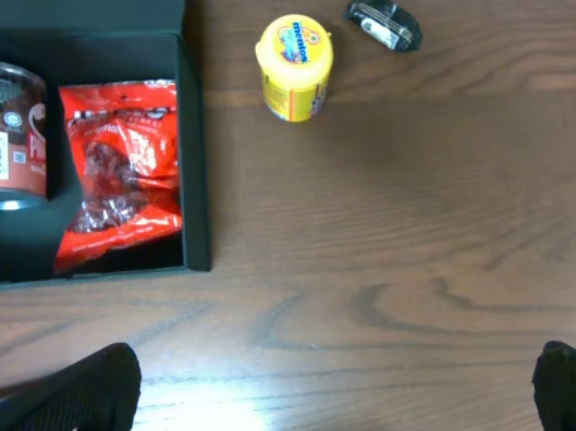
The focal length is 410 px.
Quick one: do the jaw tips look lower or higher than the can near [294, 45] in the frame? In the frame, the jaw tips appear lower than the can near [294, 45].
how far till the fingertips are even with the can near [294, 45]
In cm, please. The can near [294, 45]: 25.9 centimetres.
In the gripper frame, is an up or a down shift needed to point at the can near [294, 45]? Move the gripper up.
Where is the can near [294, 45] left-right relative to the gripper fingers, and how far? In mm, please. Close to 31 millimetres to the left.
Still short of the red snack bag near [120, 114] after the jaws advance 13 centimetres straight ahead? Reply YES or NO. YES
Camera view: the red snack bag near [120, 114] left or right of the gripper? The red snack bag near [120, 114]? left.
